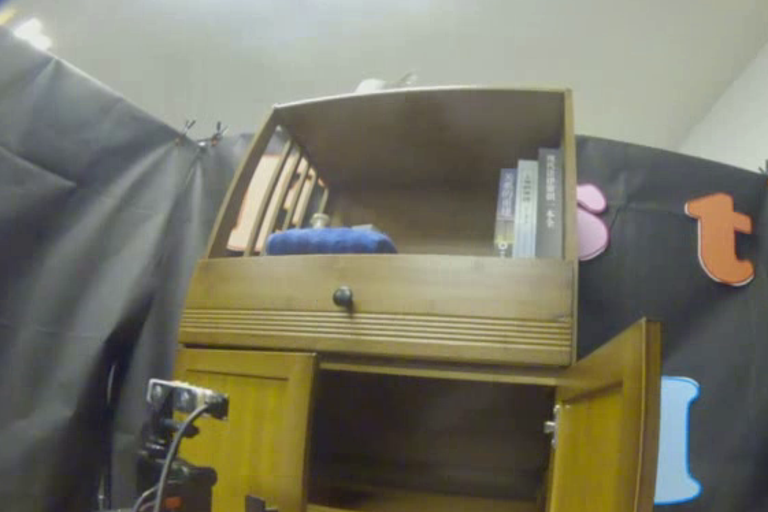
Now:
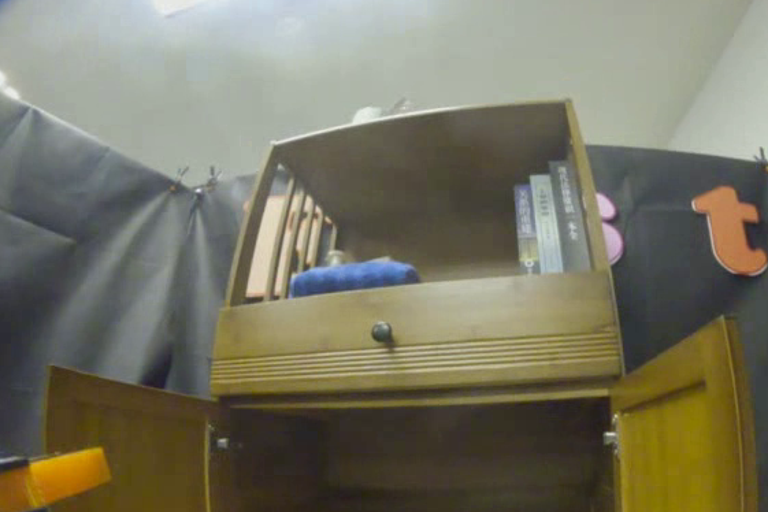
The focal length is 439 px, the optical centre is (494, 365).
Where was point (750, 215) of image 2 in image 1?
[743, 226]
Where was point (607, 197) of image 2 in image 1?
[598, 190]
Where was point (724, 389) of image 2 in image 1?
[636, 391]
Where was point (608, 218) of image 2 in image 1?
[597, 211]
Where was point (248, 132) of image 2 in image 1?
[260, 94]
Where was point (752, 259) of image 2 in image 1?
[737, 269]
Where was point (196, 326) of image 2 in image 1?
[179, 275]
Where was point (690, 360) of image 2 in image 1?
[616, 358]
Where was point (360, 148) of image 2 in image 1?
[358, 117]
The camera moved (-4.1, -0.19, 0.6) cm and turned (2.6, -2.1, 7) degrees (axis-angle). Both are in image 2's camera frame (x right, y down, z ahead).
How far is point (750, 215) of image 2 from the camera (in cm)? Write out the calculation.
Match in image 1: (743, 226)
Lens distortion: too large to triangulate
Depth by eye: about 96.8 cm
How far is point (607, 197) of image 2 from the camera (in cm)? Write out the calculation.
Match in image 1: (598, 190)
Lens distortion: too large to triangulate
Depth by eye: about 102.3 cm
